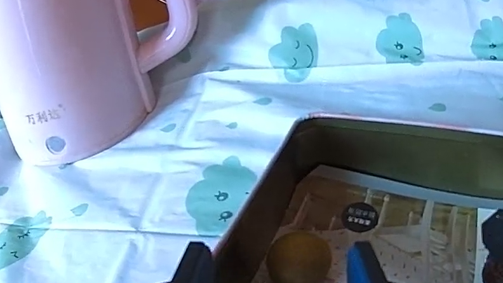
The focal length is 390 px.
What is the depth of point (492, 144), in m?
0.167
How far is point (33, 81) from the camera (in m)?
0.246
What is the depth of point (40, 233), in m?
0.221
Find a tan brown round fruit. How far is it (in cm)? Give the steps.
Location: (297, 259)
Edge pixels: (276, 239), (320, 282)
Size in pixels = √((320 − 276)² + (282 − 239)²) = 62 px
Real size ≈ 2.7 cm
Distance = focal length × real size / size in pixels = 390 × 2.7 / 62 = 17.0 cm
